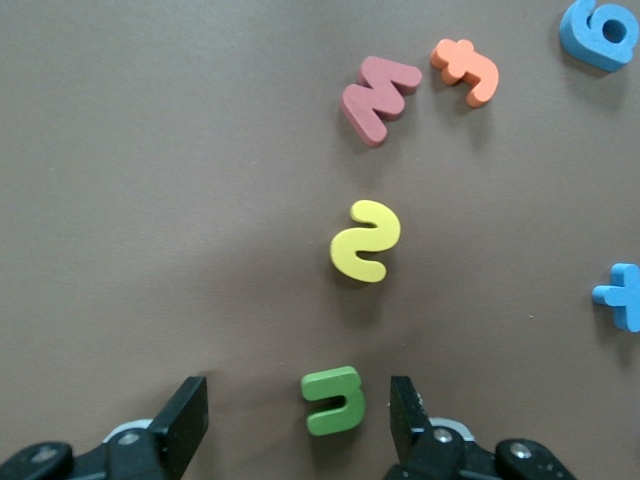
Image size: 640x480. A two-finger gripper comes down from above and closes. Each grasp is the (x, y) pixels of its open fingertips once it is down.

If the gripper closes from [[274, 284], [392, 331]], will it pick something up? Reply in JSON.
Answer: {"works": false, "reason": "misses"}

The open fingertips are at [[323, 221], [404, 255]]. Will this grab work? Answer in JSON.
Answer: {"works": true}

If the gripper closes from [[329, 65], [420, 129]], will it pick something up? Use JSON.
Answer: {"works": true}

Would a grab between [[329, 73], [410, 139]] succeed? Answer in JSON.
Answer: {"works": true}

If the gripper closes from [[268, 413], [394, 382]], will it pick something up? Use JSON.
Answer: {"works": true}

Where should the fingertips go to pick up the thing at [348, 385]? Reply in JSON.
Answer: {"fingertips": [[278, 411], [385, 386]]}

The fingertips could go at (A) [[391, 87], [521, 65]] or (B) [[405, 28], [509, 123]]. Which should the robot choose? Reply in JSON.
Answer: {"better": "B", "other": "blocked"}

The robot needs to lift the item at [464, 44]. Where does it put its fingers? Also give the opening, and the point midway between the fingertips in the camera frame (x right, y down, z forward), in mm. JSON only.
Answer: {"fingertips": [[402, 26], [516, 117]], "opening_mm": 63, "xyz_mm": [59, -74, 166]}

